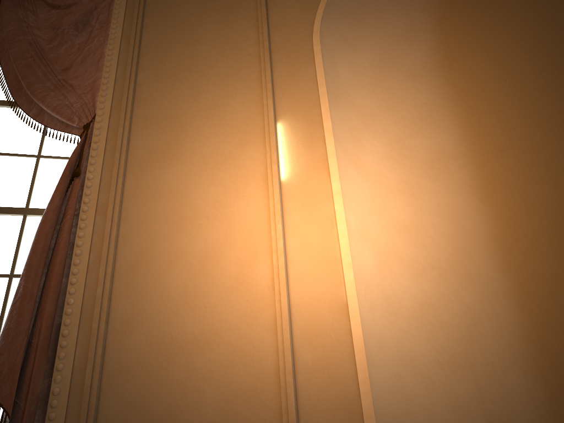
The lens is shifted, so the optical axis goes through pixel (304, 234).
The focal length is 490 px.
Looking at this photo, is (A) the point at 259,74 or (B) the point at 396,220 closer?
(B) the point at 396,220

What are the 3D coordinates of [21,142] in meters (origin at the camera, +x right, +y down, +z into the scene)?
(-1.35, -0.44, 2.33)

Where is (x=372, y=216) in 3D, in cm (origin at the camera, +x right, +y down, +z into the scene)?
(24, -6, 170)

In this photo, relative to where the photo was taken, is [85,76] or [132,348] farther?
[85,76]

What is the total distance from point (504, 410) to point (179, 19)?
2.19 m

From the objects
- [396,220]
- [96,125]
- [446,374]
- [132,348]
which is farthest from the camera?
[96,125]

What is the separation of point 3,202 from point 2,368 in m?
0.91

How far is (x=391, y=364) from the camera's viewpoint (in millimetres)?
1422

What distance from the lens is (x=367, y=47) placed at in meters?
2.17

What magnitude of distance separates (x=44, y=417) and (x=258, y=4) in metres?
1.87

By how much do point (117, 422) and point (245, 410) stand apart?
42cm

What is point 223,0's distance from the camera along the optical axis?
2345 mm

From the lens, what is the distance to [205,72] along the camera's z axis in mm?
2146

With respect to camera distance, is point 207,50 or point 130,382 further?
point 207,50

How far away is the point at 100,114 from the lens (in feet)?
7.09

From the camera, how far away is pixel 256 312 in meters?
1.53

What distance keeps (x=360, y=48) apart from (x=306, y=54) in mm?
324

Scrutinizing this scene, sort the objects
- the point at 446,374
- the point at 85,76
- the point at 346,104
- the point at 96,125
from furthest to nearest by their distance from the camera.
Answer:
1. the point at 85,76
2. the point at 96,125
3. the point at 346,104
4. the point at 446,374

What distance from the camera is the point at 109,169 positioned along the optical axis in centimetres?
201

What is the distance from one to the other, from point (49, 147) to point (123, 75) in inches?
19.9

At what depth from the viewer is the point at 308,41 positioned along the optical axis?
78.1 inches

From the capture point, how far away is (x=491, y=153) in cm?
187

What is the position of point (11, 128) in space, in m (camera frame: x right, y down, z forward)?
(-1.41, -0.51, 2.36)
